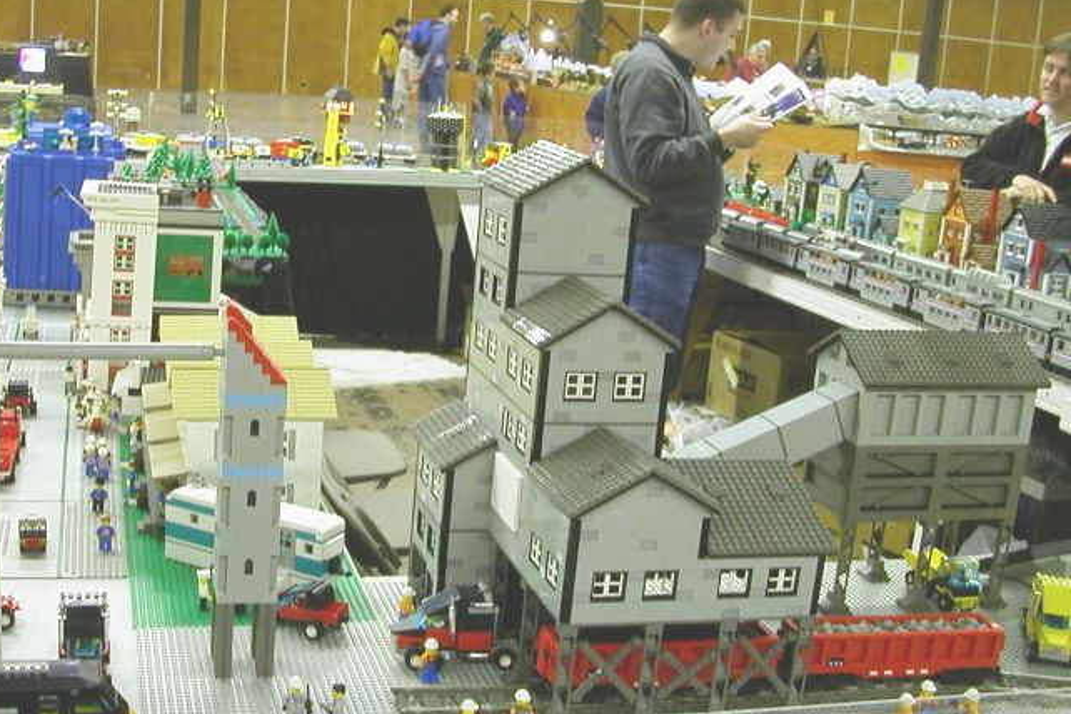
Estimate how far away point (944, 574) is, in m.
1.621
